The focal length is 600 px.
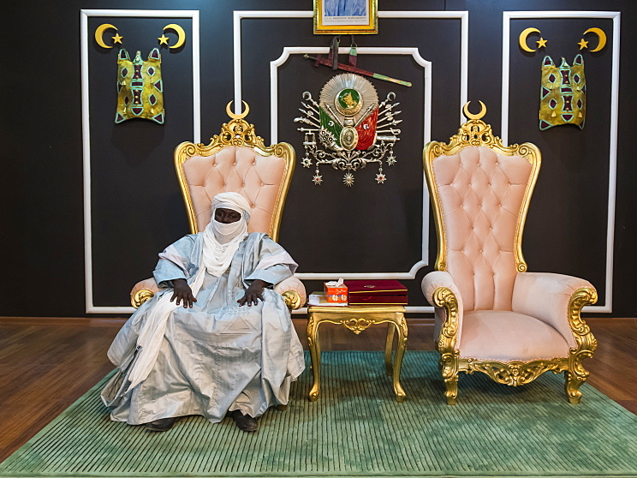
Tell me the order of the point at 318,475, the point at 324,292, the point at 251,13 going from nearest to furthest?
the point at 318,475, the point at 324,292, the point at 251,13

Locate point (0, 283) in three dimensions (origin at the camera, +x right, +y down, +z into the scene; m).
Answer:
(-2.48, 0.34, 4.62)

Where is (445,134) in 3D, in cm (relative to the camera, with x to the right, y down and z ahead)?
(98, -81, 457)

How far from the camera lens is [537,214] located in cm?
461

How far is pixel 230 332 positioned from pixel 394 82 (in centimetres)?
263

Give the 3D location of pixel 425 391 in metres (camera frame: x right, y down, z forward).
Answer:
(0.56, 0.80, 3.12)

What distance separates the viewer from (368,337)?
4.37 meters

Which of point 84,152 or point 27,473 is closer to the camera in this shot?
point 27,473

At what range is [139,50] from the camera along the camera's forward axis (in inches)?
177

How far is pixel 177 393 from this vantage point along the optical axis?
8.89ft

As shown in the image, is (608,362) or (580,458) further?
(608,362)

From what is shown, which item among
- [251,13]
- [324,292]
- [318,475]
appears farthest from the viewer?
[251,13]

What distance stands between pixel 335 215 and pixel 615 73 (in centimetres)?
240

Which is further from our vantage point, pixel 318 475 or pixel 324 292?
pixel 324 292

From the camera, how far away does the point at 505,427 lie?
2.62 meters

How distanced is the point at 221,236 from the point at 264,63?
1.92m

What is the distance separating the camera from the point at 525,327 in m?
2.90

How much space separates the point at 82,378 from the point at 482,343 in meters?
2.18

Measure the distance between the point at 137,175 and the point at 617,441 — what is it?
3.60m

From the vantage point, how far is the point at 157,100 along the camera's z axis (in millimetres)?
4446

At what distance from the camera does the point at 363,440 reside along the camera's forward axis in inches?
97.6

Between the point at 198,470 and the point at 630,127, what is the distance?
4.10 metres

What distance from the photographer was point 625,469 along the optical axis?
2210 millimetres
